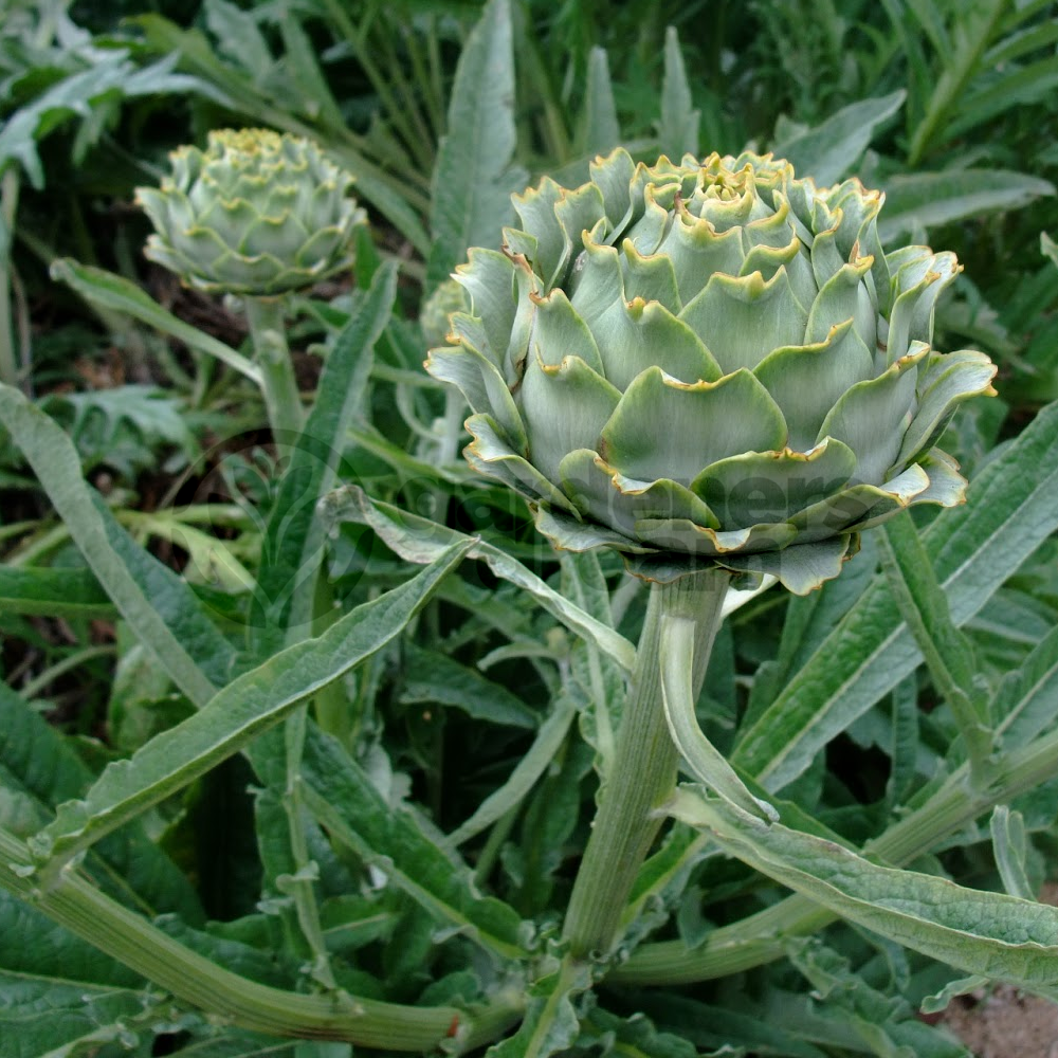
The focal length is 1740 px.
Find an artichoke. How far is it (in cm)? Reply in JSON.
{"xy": [710, 365], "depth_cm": 32.0}
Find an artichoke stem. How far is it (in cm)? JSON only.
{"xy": [639, 768], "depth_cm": 37.9}
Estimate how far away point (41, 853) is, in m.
0.346
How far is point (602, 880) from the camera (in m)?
0.408
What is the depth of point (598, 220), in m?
0.354
